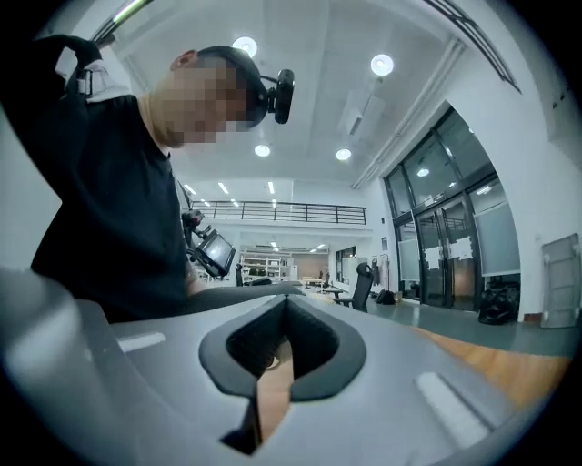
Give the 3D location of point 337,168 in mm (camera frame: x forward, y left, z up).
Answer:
(4575, -1815, 2151)

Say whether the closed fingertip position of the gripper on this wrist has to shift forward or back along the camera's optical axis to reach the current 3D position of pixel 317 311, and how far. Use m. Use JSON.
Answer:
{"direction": "back", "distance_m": 0.031}

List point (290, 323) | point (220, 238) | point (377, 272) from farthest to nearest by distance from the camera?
point (377, 272)
point (220, 238)
point (290, 323)

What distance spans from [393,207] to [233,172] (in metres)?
5.65

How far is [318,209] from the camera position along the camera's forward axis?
4.95 metres

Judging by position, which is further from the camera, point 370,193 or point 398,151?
point 370,193

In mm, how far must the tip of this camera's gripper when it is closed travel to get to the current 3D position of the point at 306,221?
4824

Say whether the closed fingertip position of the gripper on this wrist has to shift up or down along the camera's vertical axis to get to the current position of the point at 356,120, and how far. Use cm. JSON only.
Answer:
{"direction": "up", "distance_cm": 268.4}

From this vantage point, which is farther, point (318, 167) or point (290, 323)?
point (318, 167)

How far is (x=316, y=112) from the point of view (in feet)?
9.75

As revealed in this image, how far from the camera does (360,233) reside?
4689 millimetres

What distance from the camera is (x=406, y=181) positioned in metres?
3.21

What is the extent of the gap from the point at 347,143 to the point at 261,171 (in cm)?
303.8

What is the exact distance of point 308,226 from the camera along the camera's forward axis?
479.8 cm

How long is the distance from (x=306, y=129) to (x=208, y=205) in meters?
4.59

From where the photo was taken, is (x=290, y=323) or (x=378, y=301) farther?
(x=378, y=301)

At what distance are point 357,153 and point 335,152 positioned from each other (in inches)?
29.62

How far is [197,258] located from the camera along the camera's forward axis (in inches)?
9.50

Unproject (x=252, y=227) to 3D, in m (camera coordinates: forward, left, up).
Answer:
(4.898, 1.266, 0.056)

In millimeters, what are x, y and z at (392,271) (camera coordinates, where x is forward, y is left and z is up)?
(3391, -3090, -1268)

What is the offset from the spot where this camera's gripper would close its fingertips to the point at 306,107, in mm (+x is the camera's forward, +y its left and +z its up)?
(2773, -490, 3174)

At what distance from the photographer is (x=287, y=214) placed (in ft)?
16.58

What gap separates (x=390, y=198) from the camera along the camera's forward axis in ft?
12.81

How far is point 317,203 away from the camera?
500.5 centimetres

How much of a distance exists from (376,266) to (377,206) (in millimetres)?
2033

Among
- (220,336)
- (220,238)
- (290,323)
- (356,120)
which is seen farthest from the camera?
(356,120)

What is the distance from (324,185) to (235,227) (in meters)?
3.76
